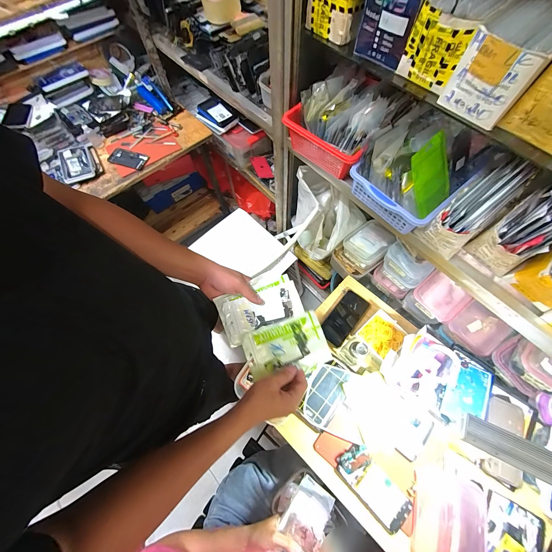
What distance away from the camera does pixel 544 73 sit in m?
0.291

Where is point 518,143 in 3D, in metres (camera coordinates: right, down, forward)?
(0.354, -0.194, 0.356)

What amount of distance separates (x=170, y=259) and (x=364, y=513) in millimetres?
660

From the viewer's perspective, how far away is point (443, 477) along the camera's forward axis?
0.533 m

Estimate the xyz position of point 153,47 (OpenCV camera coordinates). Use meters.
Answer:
(-0.438, -0.820, 0.876)

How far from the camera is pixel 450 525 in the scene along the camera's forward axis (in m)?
0.497

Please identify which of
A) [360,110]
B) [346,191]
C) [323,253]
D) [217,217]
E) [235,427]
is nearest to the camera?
[235,427]

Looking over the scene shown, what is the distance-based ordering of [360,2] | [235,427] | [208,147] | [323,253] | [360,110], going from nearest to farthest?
1. [235,427]
2. [360,2]
3. [360,110]
4. [323,253]
5. [208,147]

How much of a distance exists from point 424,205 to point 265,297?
0.388 metres

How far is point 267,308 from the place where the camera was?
498 millimetres

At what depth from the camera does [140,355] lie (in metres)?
0.337

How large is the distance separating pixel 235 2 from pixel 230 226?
0.738 metres

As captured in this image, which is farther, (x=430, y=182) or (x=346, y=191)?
(x=346, y=191)

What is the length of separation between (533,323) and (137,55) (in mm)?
1536

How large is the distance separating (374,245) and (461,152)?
1.162 feet

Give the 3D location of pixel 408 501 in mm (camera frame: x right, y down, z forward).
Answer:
(281, 477, 516)

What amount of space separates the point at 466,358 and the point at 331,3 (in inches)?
31.47

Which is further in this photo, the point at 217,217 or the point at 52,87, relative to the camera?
the point at 217,217

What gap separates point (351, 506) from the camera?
525mm

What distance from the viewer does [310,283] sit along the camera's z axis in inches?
51.34

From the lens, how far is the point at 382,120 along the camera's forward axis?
49.4 cm

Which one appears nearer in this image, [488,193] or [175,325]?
[175,325]

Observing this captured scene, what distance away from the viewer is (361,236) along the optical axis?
0.864 metres
